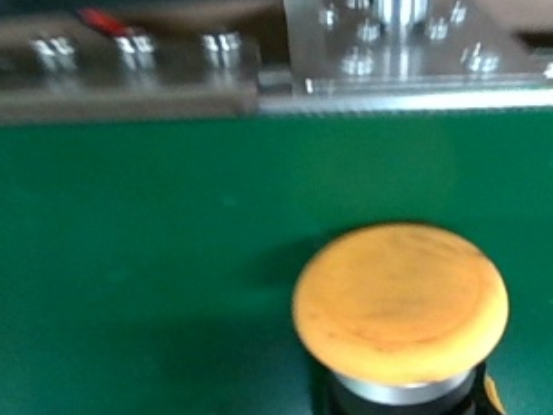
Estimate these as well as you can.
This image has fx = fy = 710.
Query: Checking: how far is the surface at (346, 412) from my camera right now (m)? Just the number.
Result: 0.14
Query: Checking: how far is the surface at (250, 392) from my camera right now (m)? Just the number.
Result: 0.16
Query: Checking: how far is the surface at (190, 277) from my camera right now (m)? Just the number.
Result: 0.15
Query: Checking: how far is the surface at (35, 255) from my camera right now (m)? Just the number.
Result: 0.14
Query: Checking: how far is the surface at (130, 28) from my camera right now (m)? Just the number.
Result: 0.18
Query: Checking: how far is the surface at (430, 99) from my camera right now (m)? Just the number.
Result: 0.13
